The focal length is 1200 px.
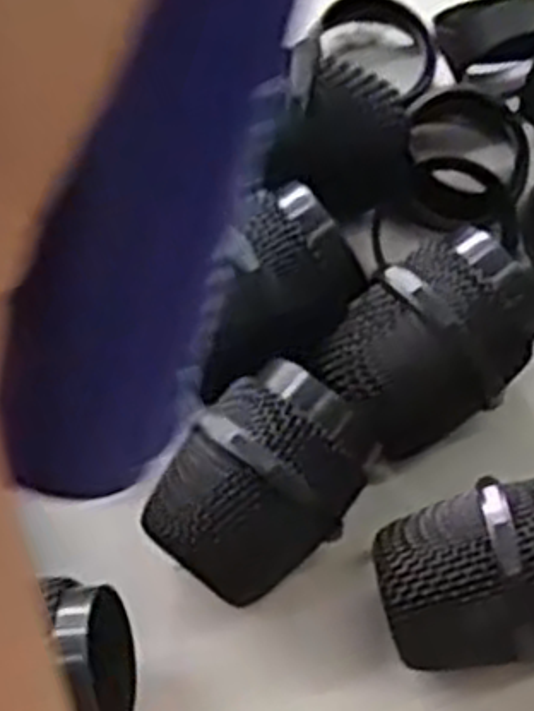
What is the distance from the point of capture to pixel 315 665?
321mm

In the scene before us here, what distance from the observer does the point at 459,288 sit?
0.319m

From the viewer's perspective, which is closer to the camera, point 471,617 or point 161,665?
point 471,617

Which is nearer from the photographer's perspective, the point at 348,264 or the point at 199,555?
the point at 199,555

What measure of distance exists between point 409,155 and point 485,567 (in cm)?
14.2

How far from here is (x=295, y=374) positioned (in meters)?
0.315

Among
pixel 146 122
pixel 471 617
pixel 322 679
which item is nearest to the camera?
pixel 146 122

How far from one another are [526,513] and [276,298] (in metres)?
0.088

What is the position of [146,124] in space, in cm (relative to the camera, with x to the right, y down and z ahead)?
(-1.3, -2.5, 13.3)

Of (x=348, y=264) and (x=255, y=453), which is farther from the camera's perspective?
(x=348, y=264)

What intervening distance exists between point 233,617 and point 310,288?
0.306 ft

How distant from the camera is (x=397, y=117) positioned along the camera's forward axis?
0.372m

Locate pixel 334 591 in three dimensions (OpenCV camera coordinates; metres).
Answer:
(0.019, 0.066, 0.328)

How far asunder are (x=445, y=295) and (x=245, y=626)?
0.105m

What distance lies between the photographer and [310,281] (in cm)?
33.0

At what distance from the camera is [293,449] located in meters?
0.300

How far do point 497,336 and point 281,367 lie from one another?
0.058 meters

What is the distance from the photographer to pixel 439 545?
0.296m

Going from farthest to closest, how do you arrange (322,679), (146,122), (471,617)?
1. (322,679)
2. (471,617)
3. (146,122)

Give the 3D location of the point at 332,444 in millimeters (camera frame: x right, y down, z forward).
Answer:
(17, 23, 307)

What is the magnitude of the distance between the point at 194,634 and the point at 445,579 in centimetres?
7.6

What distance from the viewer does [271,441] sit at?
30.0 centimetres

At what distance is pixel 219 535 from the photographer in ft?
0.988
